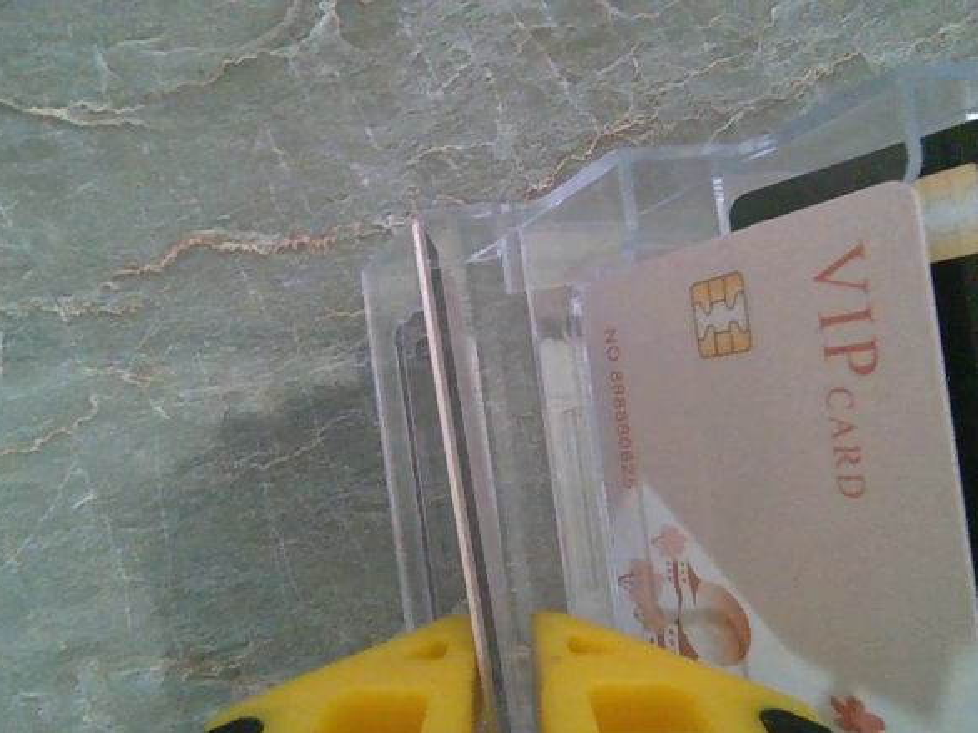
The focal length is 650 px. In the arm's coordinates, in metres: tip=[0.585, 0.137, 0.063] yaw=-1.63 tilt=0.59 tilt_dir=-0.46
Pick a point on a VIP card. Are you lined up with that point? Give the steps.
VIP card: at (781, 468)
Going straight down, the gripper lands at: (459, 588)
Error right in the picture ~ 0.035 m
Error up in the picture ~ 0.025 m
Picture right, in the arm's axes = (cos(yaw), sin(yaw)) = (cos(-1.63), sin(-1.63)) = (-0.059, -0.998)
Picture up, in the arm's axes = (-sin(yaw), cos(yaw)) = (0.998, -0.059)
Move = error right * picture right + error up * picture up = 0.035 * (-0.059, -0.998) + 0.025 * (0.998, -0.059) = (0.023, -0.036) m
Goal = tip + move = (0.585, 0.137) + (0.023, -0.036) = (0.608, 0.101) m
Distance to move = sqrt(0.023**2 + (-0.036)**2) = 0.043 m
Lined up (within 0.02 m)? 0.043 >= 0.02, so no
